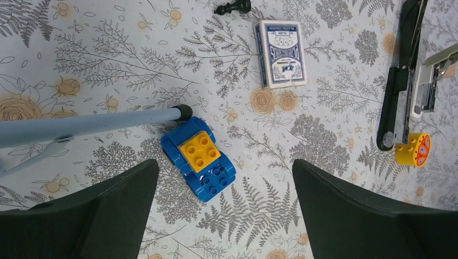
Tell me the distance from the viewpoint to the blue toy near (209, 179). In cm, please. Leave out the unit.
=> 27.7
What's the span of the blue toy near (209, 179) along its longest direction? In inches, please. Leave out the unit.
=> 3.7
